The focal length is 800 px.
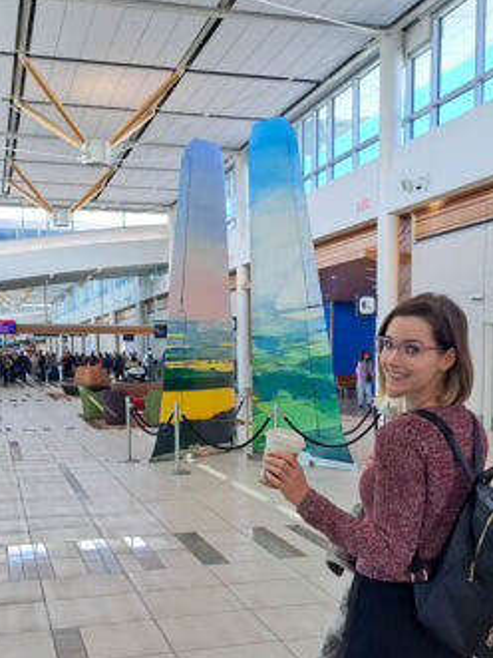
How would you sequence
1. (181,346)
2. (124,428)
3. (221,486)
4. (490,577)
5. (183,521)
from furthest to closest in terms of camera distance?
(124,428) > (181,346) > (221,486) > (183,521) > (490,577)

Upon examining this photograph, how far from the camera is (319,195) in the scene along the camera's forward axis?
24324 millimetres

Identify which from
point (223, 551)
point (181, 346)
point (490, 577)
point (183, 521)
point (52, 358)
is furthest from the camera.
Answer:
point (52, 358)

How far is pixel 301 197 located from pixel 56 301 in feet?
211

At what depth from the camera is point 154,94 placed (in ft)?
77.7

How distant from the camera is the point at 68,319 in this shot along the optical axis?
71252 millimetres

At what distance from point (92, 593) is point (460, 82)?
15.3 meters

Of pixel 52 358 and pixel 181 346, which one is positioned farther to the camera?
pixel 52 358

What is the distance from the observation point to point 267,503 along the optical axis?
890 centimetres

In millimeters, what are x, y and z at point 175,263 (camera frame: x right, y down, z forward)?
(-1111, -1006, 12929)

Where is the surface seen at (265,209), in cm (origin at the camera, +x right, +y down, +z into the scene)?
(28, -173, 1222)

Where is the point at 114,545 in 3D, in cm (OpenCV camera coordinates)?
(-117, 191, 692)

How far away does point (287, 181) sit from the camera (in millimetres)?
12049

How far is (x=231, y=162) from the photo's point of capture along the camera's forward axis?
32.0 meters

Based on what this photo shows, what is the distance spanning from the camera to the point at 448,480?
1795 millimetres

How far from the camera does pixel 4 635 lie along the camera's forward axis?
4616 mm

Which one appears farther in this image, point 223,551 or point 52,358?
point 52,358

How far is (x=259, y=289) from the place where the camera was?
12.2 meters

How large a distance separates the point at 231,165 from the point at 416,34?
547 inches

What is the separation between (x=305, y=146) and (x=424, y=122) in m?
7.81

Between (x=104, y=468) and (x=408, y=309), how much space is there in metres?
10.4

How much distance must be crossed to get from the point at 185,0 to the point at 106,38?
2999mm

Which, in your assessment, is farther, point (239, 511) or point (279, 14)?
point (279, 14)
